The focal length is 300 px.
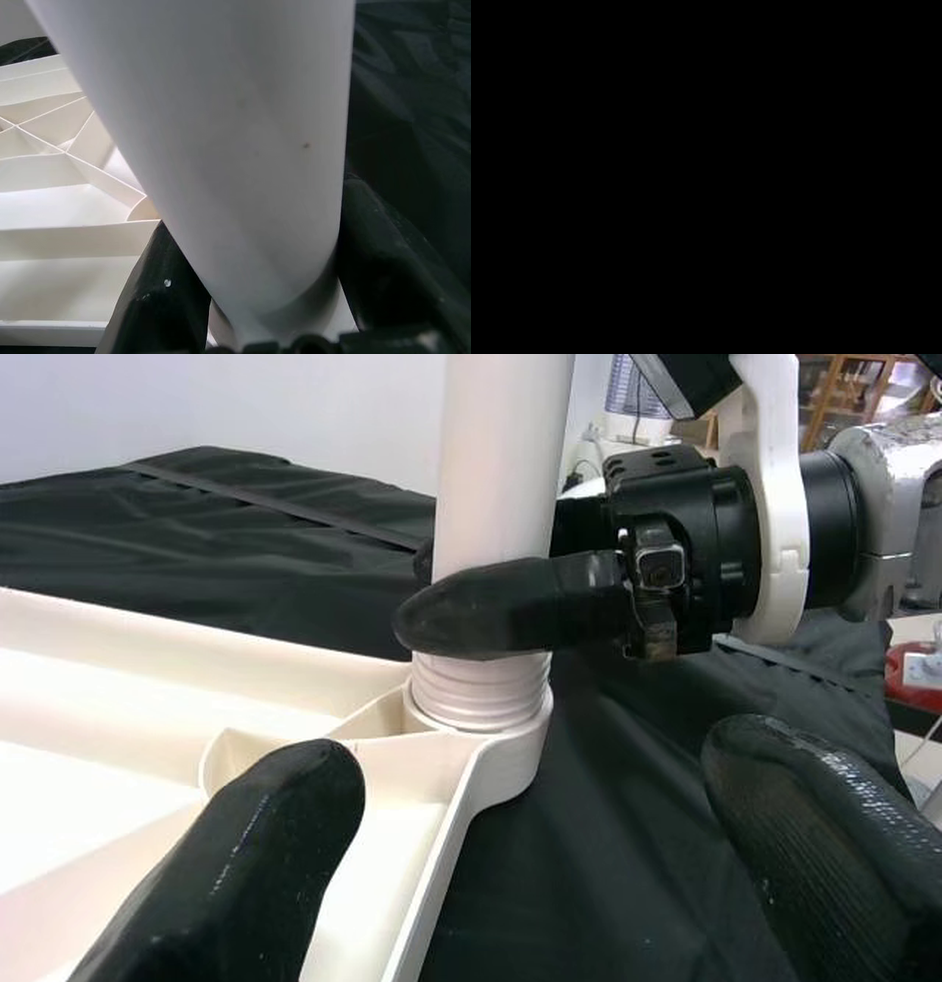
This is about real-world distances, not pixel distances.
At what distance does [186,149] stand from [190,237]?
0.017m

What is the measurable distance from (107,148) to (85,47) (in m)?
0.277

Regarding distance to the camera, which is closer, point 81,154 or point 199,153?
point 199,153

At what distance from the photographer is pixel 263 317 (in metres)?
0.065

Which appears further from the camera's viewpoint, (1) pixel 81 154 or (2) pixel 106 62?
(1) pixel 81 154

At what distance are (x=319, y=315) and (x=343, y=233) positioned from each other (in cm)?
2.2

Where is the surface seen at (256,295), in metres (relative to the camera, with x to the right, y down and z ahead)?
(0.004, 0.025, 0.061)

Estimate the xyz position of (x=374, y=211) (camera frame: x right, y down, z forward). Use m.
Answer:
(0.029, 0.008, 0.061)

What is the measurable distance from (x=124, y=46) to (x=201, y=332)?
5.8 cm

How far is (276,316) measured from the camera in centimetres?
6.5

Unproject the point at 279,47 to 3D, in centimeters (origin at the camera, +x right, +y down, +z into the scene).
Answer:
(0.7, -2.1, 5.0)

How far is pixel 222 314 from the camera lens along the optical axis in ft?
0.228

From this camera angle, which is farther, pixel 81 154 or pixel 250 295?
pixel 81 154

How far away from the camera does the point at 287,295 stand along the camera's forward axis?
0.061m

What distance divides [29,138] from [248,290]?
33.3 cm

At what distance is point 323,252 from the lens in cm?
5.9

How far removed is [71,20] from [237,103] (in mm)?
29

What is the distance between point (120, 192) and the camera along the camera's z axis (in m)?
0.263

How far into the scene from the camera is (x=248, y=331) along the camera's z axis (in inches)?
2.74

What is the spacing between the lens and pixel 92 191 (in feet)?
0.931

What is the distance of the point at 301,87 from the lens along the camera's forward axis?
5.5 cm
